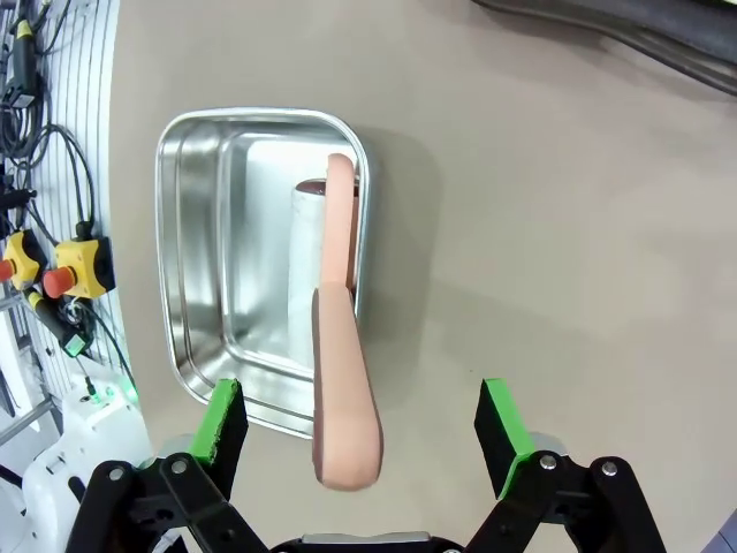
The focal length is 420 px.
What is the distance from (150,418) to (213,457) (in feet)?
1.164

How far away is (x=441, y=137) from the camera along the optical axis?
22.0 centimetres

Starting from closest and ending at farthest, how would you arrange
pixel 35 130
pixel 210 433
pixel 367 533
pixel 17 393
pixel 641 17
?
pixel 210 433 → pixel 641 17 → pixel 367 533 → pixel 35 130 → pixel 17 393

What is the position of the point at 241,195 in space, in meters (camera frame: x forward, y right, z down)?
(0.264, -0.086, -0.059)

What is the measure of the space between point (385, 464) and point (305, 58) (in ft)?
0.963

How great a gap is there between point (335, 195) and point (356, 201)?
0.010 m

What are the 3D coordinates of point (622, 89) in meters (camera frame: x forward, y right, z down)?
(0.181, 0.138, -0.106)

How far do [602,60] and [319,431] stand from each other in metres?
0.225

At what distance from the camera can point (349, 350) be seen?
0.134 metres

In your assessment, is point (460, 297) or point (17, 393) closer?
point (460, 297)

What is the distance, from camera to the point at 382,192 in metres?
0.239

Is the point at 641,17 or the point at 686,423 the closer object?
the point at 641,17

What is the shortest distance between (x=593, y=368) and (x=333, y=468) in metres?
0.201

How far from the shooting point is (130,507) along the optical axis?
0.253ft

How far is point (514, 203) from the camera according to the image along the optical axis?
0.220 meters

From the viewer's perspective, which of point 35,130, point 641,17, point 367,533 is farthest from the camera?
point 35,130

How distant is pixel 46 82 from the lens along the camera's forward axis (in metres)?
0.471

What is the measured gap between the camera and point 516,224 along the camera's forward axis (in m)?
0.223

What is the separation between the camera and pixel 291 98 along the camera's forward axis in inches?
9.29

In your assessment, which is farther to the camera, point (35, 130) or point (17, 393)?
point (17, 393)

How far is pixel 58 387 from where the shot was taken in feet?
2.340

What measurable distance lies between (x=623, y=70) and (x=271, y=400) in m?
0.296

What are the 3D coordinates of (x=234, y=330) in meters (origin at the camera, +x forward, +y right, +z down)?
(0.298, -0.101, 0.035)
